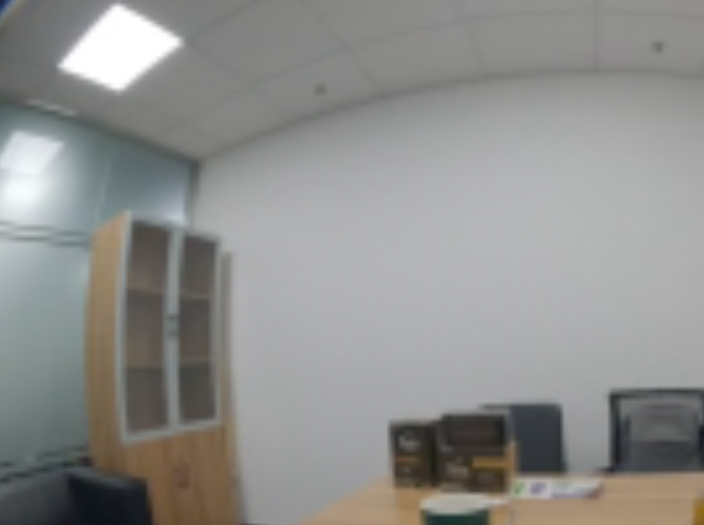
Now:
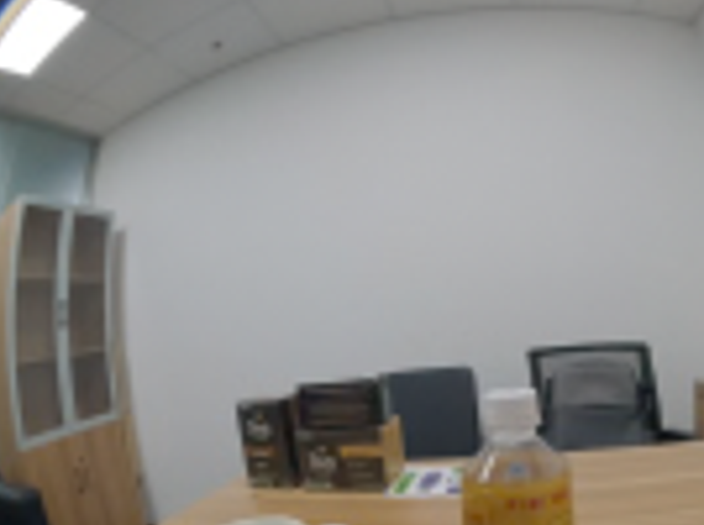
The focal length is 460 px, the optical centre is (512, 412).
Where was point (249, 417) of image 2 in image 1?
[400, 434]
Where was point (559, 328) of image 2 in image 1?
[635, 372]
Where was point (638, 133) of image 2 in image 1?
out of view
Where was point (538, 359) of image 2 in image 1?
[617, 400]
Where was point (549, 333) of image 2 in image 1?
[624, 376]
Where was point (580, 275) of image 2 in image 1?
[655, 326]
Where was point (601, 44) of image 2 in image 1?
[673, 109]
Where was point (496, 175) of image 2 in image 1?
[583, 235]
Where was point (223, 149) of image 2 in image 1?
[331, 190]
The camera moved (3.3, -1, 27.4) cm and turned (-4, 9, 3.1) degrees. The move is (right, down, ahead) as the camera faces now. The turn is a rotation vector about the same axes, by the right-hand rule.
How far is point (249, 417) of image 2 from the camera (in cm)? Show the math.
Same point in image 1: (400, 434)
Lens distortion: too large to triangulate
Depth: about 66.8 cm
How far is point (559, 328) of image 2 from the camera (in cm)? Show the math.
Same point in image 1: (635, 372)
Lens distortion: small
Corrected for the turn = (635, 372) rotated by (4, -9, -3.1) degrees = (558, 336)
Shift in y = 336 - 328 = 8 px, too small to triangulate
Depth: about 180.7 cm
